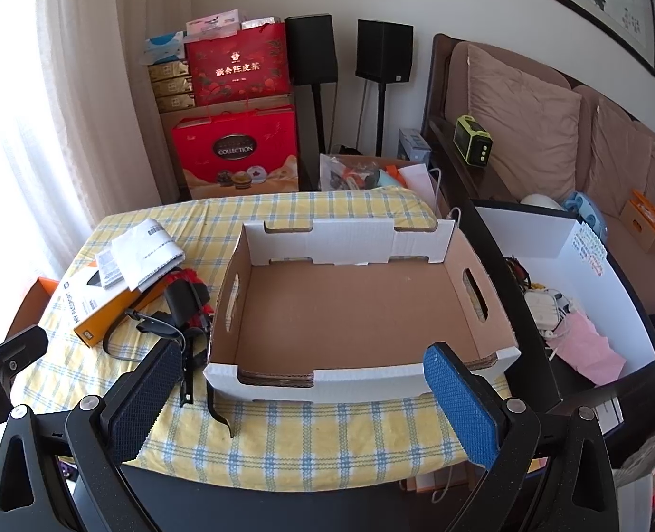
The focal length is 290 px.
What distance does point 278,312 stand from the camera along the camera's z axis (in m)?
0.294

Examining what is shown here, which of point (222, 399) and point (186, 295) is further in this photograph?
point (186, 295)

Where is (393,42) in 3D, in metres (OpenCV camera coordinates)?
(0.227, -0.700, 0.711)

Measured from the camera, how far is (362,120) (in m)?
1.036

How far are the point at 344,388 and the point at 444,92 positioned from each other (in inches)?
44.05

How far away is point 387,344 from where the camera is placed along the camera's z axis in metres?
0.272

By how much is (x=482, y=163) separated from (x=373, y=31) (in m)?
0.546

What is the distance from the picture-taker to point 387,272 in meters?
0.338

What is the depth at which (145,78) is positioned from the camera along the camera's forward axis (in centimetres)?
56.2

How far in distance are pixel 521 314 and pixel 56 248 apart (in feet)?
2.663

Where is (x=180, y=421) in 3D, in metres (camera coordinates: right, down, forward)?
(-0.125, 0.138, 0.206)

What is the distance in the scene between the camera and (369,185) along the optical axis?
77.1 cm

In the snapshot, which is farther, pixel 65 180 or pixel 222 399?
pixel 65 180

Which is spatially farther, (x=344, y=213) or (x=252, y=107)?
(x=252, y=107)

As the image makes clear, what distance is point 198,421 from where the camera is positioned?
20.9 centimetres

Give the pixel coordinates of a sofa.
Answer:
(548, 141)

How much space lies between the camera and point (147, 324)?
0.843ft

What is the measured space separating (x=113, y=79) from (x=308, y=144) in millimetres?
749

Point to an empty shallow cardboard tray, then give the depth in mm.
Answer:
(358, 307), 303 mm
